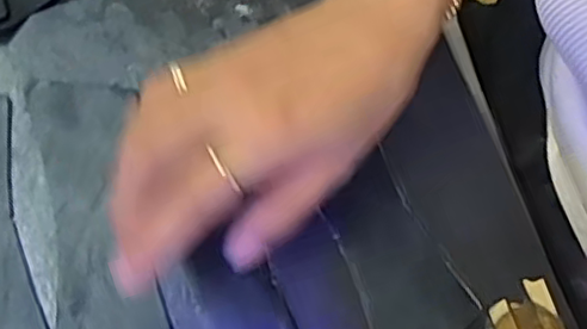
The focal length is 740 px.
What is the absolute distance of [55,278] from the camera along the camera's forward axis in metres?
0.35

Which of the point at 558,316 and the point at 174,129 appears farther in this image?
the point at 558,316

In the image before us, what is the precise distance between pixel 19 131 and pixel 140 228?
127 millimetres

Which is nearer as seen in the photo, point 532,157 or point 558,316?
point 558,316

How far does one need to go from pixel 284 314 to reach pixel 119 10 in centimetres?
18.0

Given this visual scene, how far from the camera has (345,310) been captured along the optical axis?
35.8cm

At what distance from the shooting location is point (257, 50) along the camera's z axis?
0.979ft

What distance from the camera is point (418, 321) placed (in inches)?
14.06

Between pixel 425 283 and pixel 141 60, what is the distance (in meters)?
0.18

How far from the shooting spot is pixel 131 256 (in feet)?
0.91

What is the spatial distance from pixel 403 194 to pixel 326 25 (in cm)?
10.9

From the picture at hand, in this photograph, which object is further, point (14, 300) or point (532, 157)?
point (532, 157)

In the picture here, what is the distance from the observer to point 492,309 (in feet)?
1.19

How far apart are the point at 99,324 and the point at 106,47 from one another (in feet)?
0.46

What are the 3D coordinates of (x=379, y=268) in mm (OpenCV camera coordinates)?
(43, 51, 364)

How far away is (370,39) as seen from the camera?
0.972ft

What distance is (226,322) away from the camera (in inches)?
13.85

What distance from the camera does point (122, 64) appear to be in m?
0.38

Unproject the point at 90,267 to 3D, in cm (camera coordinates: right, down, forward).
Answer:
(-9.6, 4.9, 35.6)

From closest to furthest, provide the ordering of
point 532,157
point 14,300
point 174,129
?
1. point 174,129
2. point 14,300
3. point 532,157

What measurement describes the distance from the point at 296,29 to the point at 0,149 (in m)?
0.17

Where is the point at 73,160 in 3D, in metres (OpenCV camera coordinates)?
(-0.108, -0.002, 0.369)

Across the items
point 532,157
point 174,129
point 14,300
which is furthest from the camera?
point 532,157
